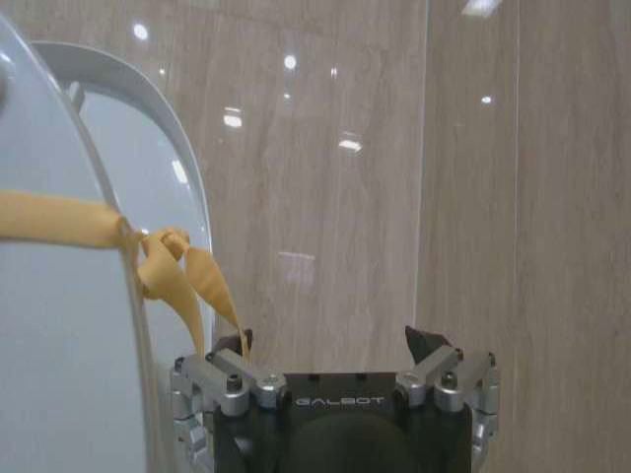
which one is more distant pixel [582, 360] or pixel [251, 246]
Pixel [251, 246]
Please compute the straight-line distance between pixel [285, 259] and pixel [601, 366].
42.1cm
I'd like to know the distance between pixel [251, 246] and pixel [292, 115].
19.9cm
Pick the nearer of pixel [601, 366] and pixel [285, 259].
Pixel [601, 366]
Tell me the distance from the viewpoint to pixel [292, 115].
59.9cm
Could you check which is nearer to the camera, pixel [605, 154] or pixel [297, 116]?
Pixel [605, 154]
